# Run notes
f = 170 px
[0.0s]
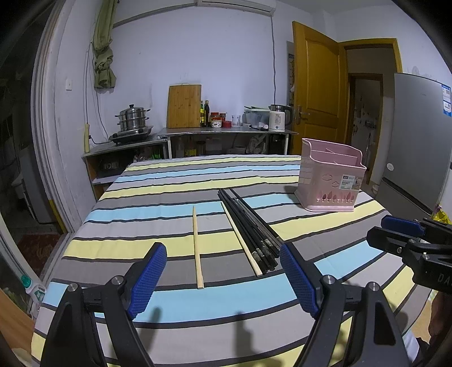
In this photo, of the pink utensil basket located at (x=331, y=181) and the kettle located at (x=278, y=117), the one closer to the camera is the pink utensil basket.
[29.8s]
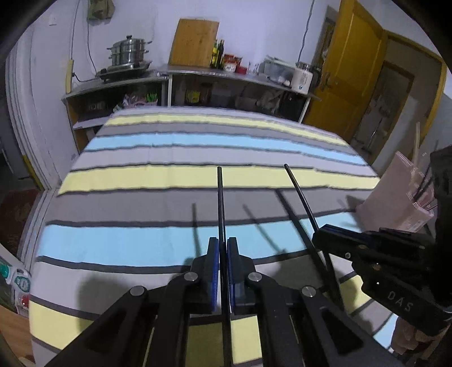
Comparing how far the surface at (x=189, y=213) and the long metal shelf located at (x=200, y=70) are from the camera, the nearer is the surface at (x=189, y=213).
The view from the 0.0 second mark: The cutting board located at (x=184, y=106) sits 1.44 m from the camera.
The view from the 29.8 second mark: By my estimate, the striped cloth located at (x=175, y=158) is 0.26 m from the camera.
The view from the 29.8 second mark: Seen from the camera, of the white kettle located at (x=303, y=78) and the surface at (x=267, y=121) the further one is the white kettle located at (x=303, y=78).
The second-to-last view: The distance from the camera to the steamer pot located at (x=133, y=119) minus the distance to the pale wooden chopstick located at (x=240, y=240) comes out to 0.89 m.
